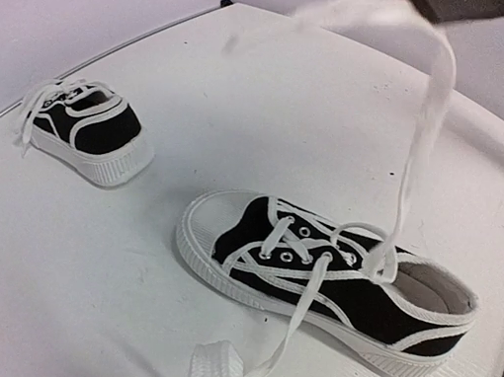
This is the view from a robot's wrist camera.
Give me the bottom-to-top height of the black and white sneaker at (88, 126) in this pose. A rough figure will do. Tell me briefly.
Its top is 3 inches up.

